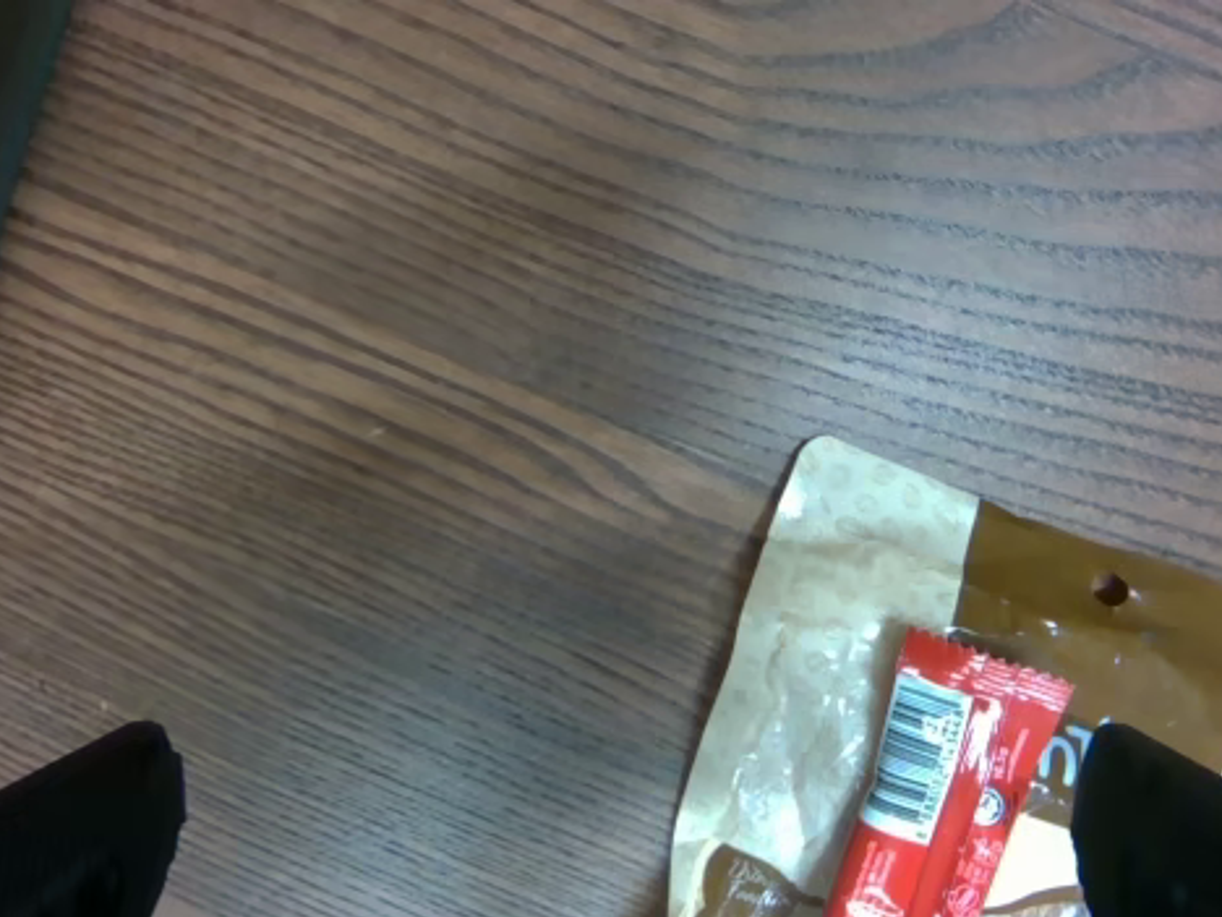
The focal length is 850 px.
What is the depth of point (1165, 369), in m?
0.193
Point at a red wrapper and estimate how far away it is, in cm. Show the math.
Position in the image: (975, 706)
Opposite edges: (873, 785), (1005, 833)
Span in the image = sqrt((1005 - 873)**2 + (833 - 785)**2) = 140 px
Actual span ~ 2.8 cm
Depth = focal length * actual span / span in the image = 850 * 2.8 / 140 = 17.0 cm
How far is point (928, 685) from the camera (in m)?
0.173
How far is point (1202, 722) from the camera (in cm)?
18.6
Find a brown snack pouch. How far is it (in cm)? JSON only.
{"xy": [894, 557], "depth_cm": 19.2}
